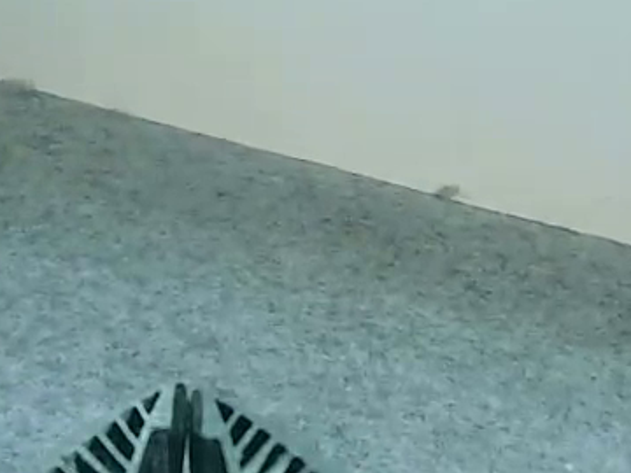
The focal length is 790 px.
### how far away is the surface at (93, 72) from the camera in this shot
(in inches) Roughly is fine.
About 19 inches.

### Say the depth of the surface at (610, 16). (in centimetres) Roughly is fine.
About 41 centimetres.

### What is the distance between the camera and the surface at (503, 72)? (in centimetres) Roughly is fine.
About 43 centimetres.

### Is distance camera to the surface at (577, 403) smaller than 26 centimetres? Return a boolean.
False

